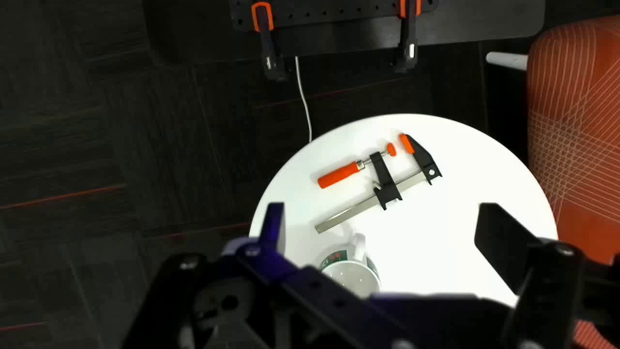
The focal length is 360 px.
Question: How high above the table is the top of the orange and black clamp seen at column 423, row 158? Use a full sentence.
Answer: Measured up from the table, the highest point of the orange and black clamp seen at column 423, row 158 is at 33 millimeters.

